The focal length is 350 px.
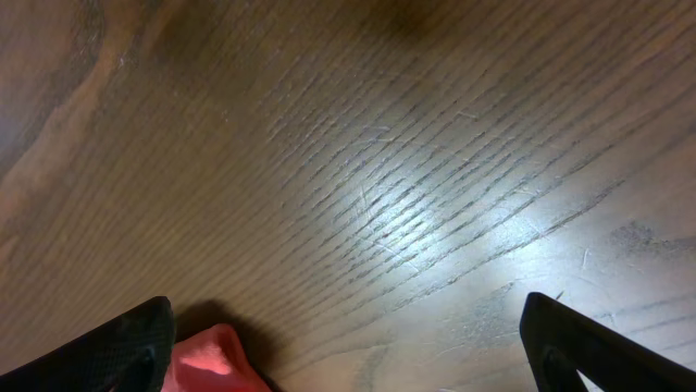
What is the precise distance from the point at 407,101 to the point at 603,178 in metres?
0.082

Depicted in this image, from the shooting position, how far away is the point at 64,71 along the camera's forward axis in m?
0.143

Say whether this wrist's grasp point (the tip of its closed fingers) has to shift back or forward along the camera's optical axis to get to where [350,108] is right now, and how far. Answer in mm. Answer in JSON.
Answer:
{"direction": "forward", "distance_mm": 40}

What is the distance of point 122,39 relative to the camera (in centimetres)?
13.4

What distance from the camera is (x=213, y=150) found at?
15.1 cm

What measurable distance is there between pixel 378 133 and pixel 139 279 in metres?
0.157

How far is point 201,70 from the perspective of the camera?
13.5 centimetres

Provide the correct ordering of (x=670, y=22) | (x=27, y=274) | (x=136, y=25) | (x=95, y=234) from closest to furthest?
1. (x=670, y=22)
2. (x=136, y=25)
3. (x=95, y=234)
4. (x=27, y=274)

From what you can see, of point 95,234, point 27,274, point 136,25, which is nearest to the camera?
point 136,25

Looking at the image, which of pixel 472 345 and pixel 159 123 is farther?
pixel 472 345

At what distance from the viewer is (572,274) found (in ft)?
0.518

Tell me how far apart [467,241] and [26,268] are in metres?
0.245

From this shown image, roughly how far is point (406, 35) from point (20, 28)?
14.9 centimetres

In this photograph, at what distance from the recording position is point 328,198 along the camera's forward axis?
0.509 feet

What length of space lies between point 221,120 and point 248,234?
5.6 cm

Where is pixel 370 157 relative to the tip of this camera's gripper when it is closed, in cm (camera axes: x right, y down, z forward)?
(1.0, -5.0, 4.9)

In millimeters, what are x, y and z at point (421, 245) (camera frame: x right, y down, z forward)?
(35, 23, 160)

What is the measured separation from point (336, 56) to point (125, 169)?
0.363 feet

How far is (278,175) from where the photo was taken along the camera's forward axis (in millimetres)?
153

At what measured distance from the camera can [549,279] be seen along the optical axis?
0.526 feet

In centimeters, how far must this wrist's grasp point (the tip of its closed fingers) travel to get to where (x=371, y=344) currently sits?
11.3

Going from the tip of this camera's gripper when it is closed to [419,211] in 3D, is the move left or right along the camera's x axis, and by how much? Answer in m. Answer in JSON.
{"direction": "right", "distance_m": 0.032}

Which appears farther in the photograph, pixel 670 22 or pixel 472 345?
pixel 472 345

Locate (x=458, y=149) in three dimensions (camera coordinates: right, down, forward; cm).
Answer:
(4.4, -1.7, 13.7)

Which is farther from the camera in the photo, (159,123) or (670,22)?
(159,123)

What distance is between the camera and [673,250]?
146 millimetres

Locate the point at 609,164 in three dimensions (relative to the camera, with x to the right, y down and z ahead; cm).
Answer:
(10.0, -1.1, 13.3)
